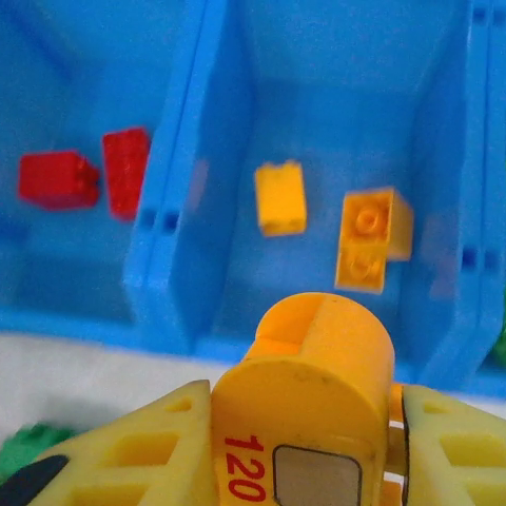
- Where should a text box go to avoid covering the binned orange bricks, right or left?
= left
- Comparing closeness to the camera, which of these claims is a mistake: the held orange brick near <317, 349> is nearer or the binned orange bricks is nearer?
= the binned orange bricks is nearer
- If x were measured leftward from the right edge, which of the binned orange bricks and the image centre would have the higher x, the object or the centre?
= the centre
